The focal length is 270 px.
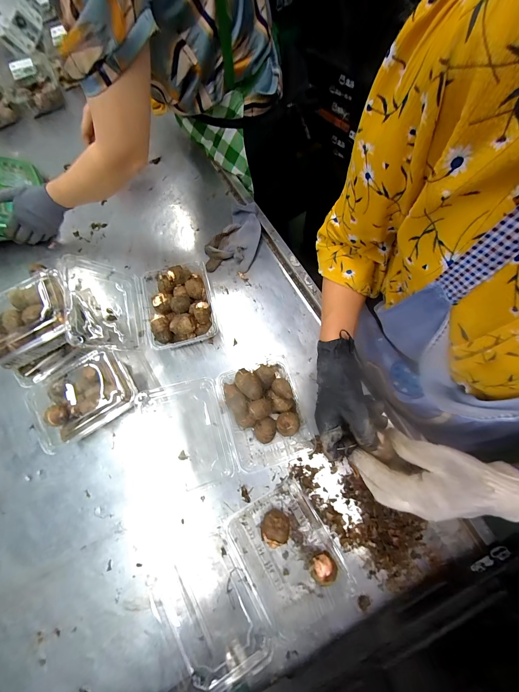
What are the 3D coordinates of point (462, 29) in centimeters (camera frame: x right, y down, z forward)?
(11.2, -17.5, 14.8)

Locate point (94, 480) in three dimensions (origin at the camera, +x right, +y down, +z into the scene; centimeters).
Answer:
(-29.8, 24.2, 48.3)

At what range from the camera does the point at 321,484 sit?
0.460m

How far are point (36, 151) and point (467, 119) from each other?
128.5 centimetres

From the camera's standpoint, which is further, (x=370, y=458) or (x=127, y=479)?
(x=127, y=479)

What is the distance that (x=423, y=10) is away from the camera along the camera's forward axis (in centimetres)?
16.2

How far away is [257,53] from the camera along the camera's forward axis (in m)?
0.466

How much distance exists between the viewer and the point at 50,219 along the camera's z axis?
0.601 meters

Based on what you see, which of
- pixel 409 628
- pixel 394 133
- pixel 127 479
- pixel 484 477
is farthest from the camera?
pixel 127 479

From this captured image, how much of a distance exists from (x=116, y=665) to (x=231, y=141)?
95.8 cm

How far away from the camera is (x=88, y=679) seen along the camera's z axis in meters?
0.391

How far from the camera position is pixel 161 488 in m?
0.471

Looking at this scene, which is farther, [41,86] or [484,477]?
[41,86]

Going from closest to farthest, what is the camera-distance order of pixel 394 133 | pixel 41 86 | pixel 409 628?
1. pixel 394 133
2. pixel 409 628
3. pixel 41 86

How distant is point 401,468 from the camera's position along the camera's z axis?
1.061 feet

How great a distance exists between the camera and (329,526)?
1.435 ft

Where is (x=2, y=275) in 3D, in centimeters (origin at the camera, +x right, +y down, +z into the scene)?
(-61.9, -17.0, 64.6)

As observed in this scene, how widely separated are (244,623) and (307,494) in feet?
0.663

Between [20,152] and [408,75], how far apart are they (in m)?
1.254

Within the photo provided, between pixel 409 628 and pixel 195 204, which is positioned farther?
pixel 195 204

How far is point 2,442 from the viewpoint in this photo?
51.5 centimetres

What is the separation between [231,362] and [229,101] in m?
0.504

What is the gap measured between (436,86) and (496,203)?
8.4cm
